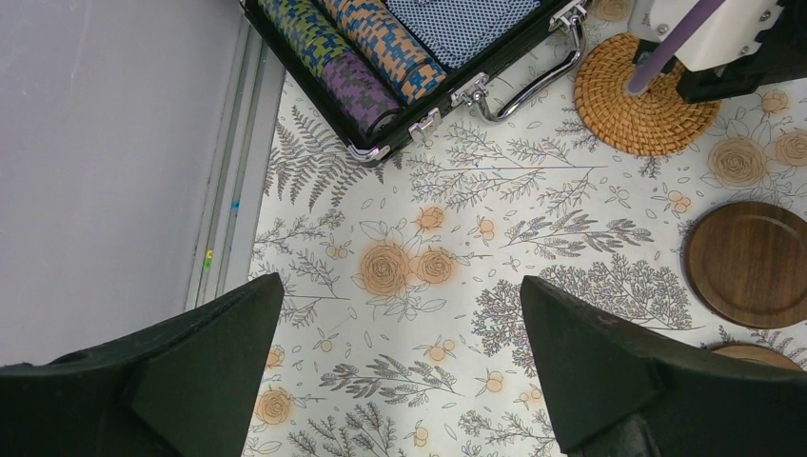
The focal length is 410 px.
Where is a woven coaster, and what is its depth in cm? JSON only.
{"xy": [648, 124], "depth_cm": 31.4}
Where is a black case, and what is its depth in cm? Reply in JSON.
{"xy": [422, 114], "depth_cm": 31.1}
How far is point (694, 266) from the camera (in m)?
0.290
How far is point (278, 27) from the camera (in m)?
0.351
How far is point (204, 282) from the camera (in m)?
0.391
